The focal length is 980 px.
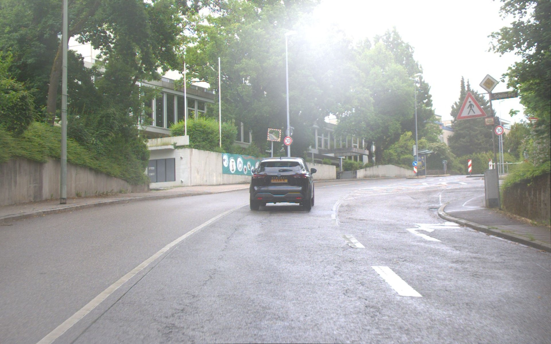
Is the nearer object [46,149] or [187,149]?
[46,149]

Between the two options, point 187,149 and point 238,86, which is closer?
point 187,149

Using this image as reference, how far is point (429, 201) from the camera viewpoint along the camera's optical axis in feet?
110

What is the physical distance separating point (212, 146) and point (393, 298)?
54.7 m

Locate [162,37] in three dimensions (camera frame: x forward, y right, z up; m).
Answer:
(40.68, -4.58, 5.39)

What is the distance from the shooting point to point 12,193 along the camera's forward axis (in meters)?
29.6

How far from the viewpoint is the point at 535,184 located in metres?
23.5

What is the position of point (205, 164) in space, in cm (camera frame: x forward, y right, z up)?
(6439, -444, 23)

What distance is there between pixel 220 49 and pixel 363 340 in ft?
209

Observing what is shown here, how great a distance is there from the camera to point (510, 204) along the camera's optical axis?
87.4 feet

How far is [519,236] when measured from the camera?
1897 cm

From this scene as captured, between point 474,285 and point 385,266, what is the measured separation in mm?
2118

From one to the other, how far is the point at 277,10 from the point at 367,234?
57.0 metres

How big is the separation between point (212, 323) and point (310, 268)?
4.33m

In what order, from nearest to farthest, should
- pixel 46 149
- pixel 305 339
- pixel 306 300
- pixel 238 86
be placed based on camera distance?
pixel 305 339 < pixel 306 300 < pixel 46 149 < pixel 238 86

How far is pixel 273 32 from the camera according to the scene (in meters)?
71.9

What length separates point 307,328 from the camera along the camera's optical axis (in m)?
9.00

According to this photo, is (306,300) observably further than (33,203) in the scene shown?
No

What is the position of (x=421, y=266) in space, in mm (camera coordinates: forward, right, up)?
(14041, 2105, -1396)

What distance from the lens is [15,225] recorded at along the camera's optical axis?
21.8m

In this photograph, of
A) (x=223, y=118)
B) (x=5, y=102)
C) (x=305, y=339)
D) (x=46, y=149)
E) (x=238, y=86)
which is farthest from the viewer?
(x=238, y=86)

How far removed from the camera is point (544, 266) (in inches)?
566

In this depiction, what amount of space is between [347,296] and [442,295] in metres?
1.09
